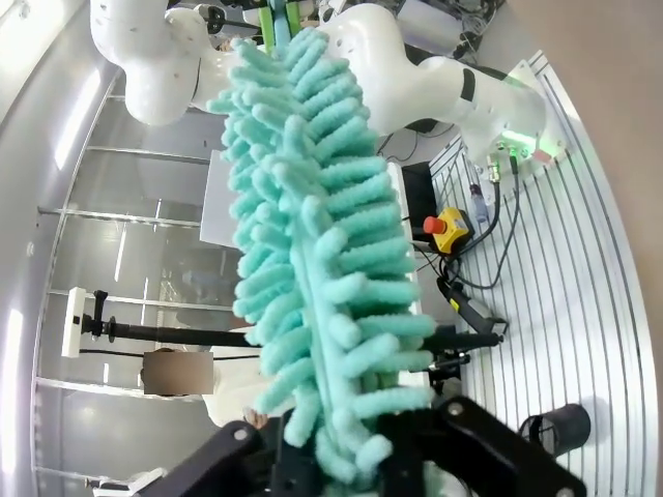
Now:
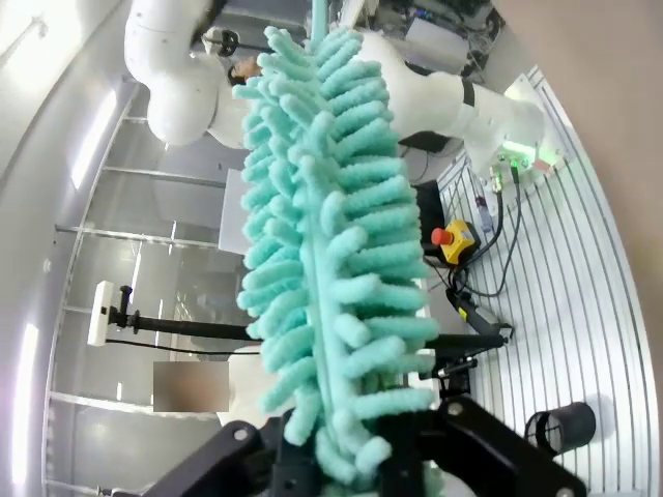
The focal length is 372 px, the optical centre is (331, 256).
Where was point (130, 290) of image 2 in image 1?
[104, 293]
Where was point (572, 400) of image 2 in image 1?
[567, 401]
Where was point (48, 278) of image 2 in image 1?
[31, 263]
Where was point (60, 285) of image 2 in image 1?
[44, 268]
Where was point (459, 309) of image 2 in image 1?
[451, 300]
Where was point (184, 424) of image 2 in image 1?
[171, 405]
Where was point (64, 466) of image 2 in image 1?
[53, 452]
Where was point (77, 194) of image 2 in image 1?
[60, 174]
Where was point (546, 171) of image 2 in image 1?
[546, 162]
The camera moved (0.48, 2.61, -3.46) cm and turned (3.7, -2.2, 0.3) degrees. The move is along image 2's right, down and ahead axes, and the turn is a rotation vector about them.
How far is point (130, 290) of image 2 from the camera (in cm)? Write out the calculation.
Same point in image 1: (104, 293)
Lens distortion: too large to triangulate
Depth by eye ≈ 41.7 cm
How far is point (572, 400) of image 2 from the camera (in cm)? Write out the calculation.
Same point in image 1: (567, 401)
Lens distortion: too large to triangulate
Depth by eye ≈ 50.3 cm
